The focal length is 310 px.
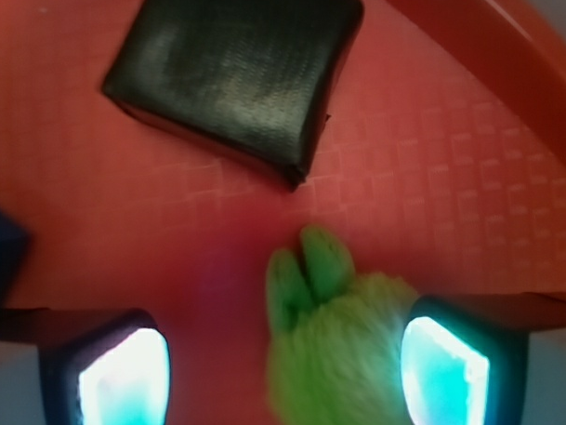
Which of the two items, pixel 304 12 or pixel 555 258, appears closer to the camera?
pixel 304 12

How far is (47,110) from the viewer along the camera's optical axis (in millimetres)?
82

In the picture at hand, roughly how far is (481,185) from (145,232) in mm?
107

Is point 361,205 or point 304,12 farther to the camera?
point 361,205

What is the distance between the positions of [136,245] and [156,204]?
1.4 cm

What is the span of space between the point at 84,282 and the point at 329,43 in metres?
0.09

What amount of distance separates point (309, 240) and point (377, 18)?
71mm

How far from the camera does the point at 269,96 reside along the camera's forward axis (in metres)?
0.07

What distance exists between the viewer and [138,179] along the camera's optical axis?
0.09 metres

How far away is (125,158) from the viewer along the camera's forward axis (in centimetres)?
8.6

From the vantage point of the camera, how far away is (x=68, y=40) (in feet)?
0.27

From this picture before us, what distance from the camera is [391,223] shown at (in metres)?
0.10

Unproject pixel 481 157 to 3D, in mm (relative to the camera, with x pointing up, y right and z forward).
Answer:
(18, 65, 99)

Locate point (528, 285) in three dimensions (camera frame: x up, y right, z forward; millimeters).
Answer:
(-25, 86, 103)

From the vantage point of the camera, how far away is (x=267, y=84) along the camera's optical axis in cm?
6.5

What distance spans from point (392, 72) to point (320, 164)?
3.6cm

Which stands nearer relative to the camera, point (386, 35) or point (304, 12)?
point (304, 12)

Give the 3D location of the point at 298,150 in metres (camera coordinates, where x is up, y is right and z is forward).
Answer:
(0.013, 0.003, 0.067)

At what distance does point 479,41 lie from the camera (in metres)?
0.09

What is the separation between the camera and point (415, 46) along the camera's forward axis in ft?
0.31
